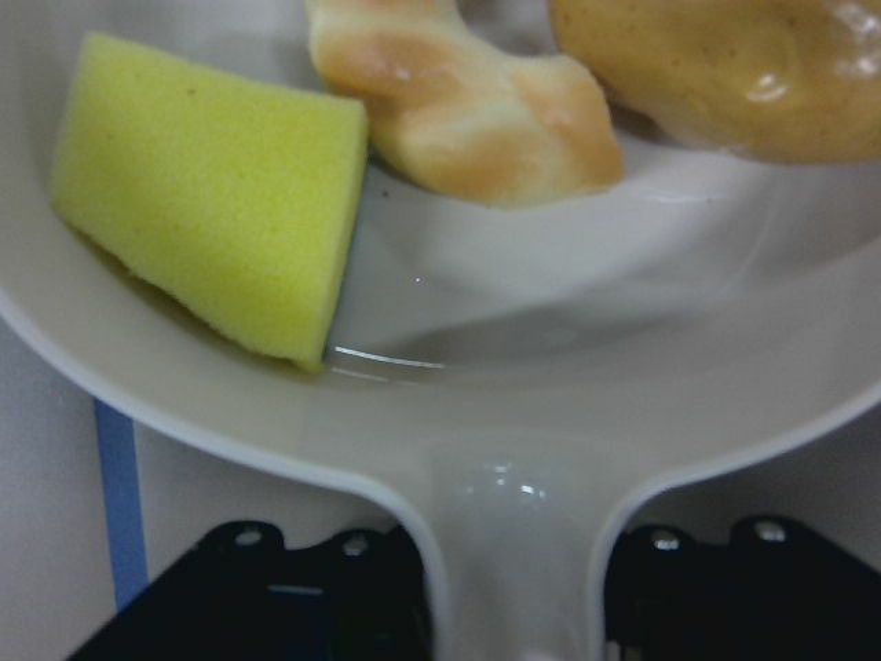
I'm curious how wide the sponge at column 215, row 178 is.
About 6.5 centimetres across.
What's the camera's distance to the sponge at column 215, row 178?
Depth: 14.1 centimetres.
